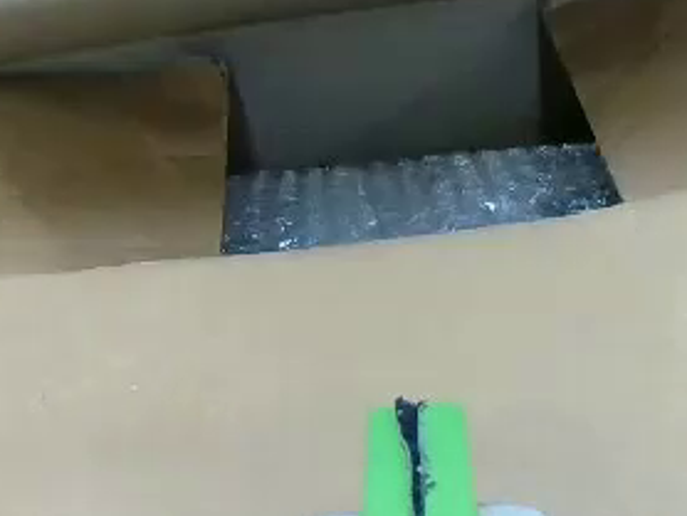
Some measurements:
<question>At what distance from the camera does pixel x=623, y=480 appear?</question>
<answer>15.7 centimeters</answer>
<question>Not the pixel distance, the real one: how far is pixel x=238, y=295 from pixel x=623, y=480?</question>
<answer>9.8 centimeters</answer>
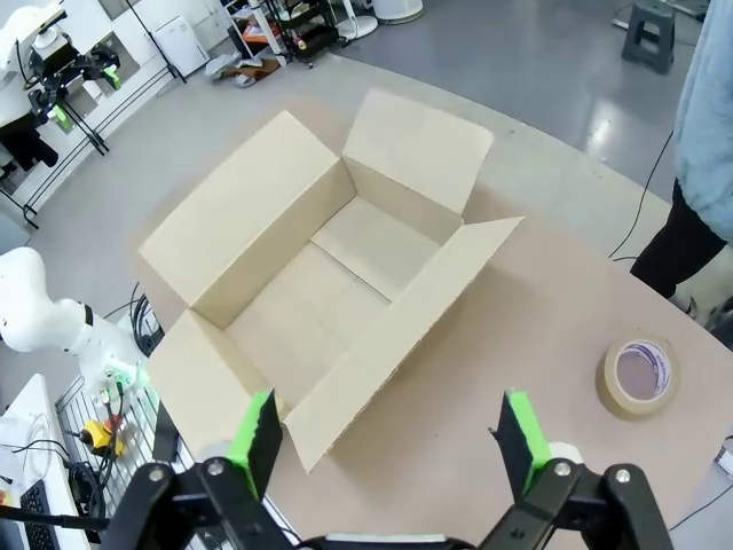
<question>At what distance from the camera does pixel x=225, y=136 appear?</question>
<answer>254.0 centimeters</answer>
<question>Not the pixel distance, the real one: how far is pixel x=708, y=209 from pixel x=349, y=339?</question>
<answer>76.1 centimeters</answer>
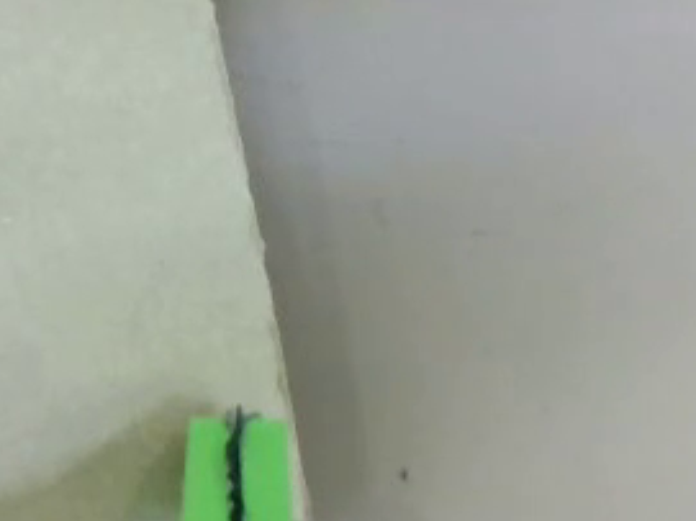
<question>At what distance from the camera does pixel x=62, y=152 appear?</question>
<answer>13.1 centimeters</answer>
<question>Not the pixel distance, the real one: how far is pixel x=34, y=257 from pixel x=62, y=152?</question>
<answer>1.6 centimeters</answer>
